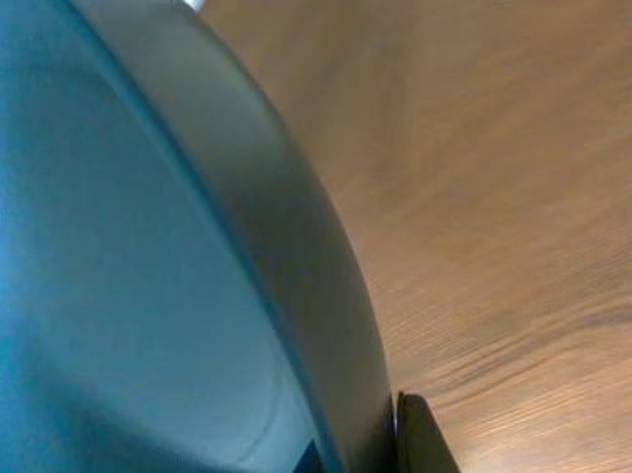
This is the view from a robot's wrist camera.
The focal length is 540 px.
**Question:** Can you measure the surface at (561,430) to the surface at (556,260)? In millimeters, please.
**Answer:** 110 mm

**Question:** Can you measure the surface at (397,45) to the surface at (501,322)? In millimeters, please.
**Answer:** 202 mm

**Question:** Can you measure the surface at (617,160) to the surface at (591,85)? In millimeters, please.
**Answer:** 45 mm

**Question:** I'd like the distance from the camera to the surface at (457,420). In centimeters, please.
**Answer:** 38.2 cm

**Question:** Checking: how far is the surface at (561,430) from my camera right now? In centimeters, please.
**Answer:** 33.0 cm

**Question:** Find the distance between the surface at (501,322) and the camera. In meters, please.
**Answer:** 0.347 m

